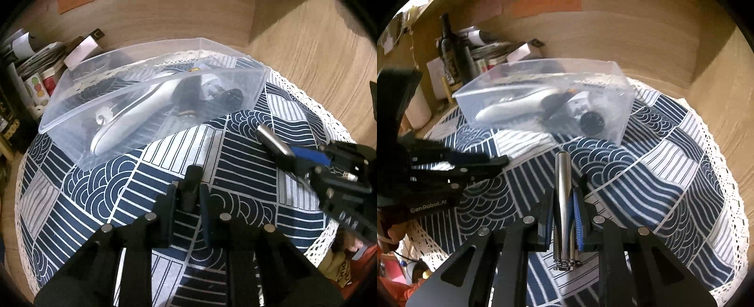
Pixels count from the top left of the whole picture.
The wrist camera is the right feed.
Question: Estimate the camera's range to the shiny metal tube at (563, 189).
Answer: 11.3 centimetres

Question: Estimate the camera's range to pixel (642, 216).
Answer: 11.5 centimetres

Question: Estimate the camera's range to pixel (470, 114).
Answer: 19.5 centimetres

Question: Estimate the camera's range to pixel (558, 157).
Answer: 12.9 centimetres

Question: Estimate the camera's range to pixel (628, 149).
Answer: 17.6 centimetres

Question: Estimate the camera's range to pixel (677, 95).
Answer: 28.3 centimetres

